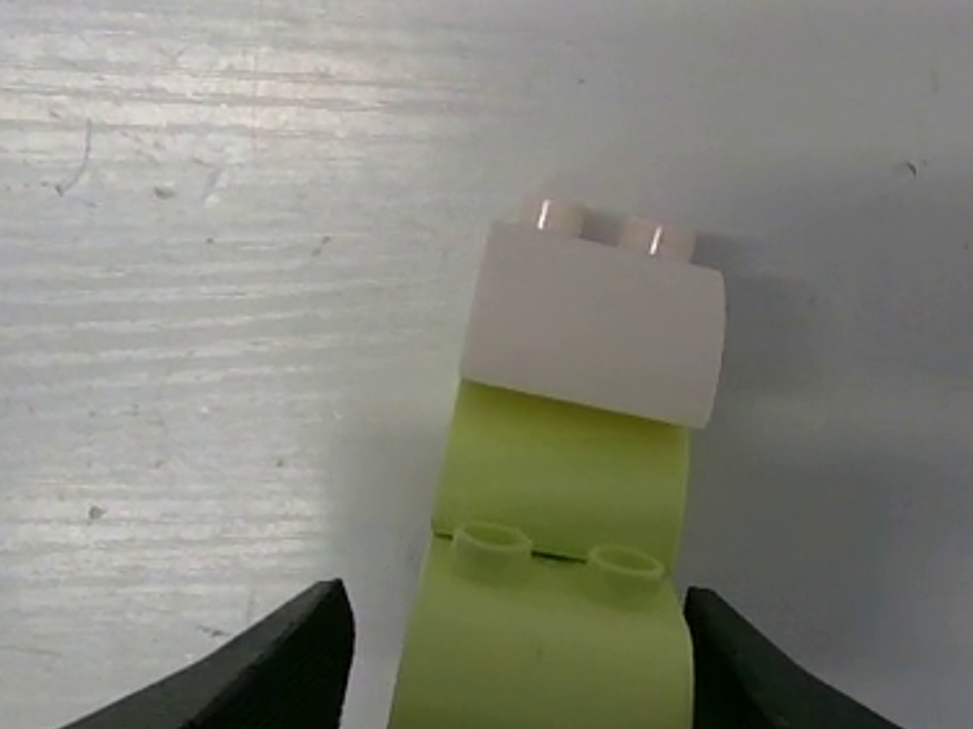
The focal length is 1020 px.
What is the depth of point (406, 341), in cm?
16.9
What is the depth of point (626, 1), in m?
0.157
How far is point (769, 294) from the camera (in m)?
0.168
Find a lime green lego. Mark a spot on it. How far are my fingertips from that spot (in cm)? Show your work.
Where the fingertips would meet: at (511, 604), depth ~ 14.9 cm
Lime green lego: at (540, 717), depth ~ 10.9 cm
Forward = object depth - fingertip depth = 10.9 - 14.9 = -4.0 cm
Right of the fingertips ~ 0.5 cm
Down from the fingertips ~ 0.7 cm
Total distance = sqrt(forward**2 + right**2 + down**2) = sqrt((-4.0)**2 + 0.5**2 + 0.7**2) = 4.1 cm
